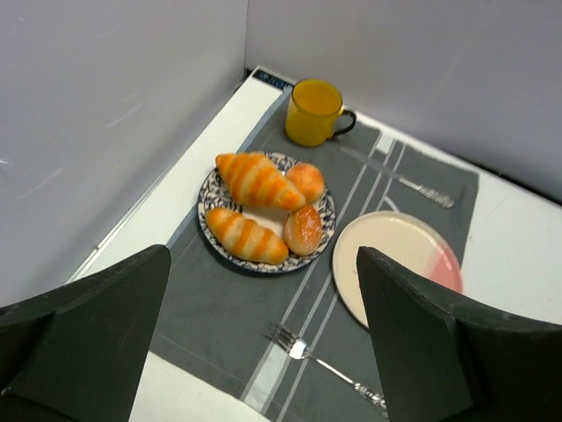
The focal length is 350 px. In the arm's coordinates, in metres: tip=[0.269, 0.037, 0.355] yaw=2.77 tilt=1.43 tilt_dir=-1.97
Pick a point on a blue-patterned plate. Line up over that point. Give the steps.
Blue-patterned plate: pixel (208, 195)
Where the gripper would land: (220, 363)
Gap right in the picture ≈ -0.039 m
Gap up in the picture ≈ 0.239 m
Picture right, in the arm's axes = (cos(yaw), sin(yaw)) = (cos(2.77), sin(2.77)) = (-0.932, 0.363)
Picture up, in the arm's axes = (-sin(yaw), cos(yaw)) = (-0.363, -0.932)
Move = gap right * picture right + gap up * picture up = -0.039 * (-0.932, 0.363) + 0.239 * (-0.363, -0.932) = (-0.050, -0.237) m
New position = tip + move = (0.269, 0.037) + (-0.050, -0.237) = (0.219, -0.200) m
Length of the move = sqrt((-0.050)^2 + (-0.237)^2) = 0.242 m
Lined up already (within 0.02 m)? 0.242 >= 0.02, so no
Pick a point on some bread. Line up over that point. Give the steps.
Bread: pixel (259, 178)
Where the gripper would land: (220, 363)
Gap right in the picture ≈ 0.032 m
Gap up in the picture ≈ 0.237 m
Picture right, in the arm's axes = (cos(yaw), sin(yaw)) = (cos(2.77), sin(2.77)) = (-0.932, 0.363)
Picture up, in the arm's axes = (-sin(yaw), cos(yaw)) = (-0.363, -0.932)
Move = gap right * picture right + gap up * picture up = 0.032 * (-0.932, 0.363) + 0.237 * (-0.363, -0.932) = (-0.116, -0.209) m
New position = tip + move = (0.269, 0.037) + (-0.116, -0.209) = (0.153, -0.172) m
Length of the move = sqrt((-0.116)^2 + (-0.209)^2) = 0.239 m
Lined up already (within 0.02 m)? 0.239 >= 0.02, so no
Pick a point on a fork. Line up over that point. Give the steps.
Fork: pixel (329, 369)
Where the gripper would land: (220, 363)
Gap right in the picture ≈ 0.142 m
Gap up in the picture ≈ -0.005 m
Picture right, in the arm's axes = (cos(yaw), sin(yaw)) = (cos(2.77), sin(2.77)) = (-0.932, 0.363)
Picture up, in the arm's axes = (-sin(yaw), cos(yaw)) = (-0.363, -0.932)
Move = gap right * picture right + gap up * picture up = 0.142 * (-0.932, 0.363) + (-0.005) * (-0.363, -0.932) = (-0.131, 0.056) m
New position = tip + move = (0.269, 0.037) + (-0.131, 0.056) = (0.138, 0.093) m
Length of the move = sqrt((-0.131)^2 + 0.056^2) = 0.142 m
Lined up already (within 0.02 m)? 0.142 >= 0.02, so no
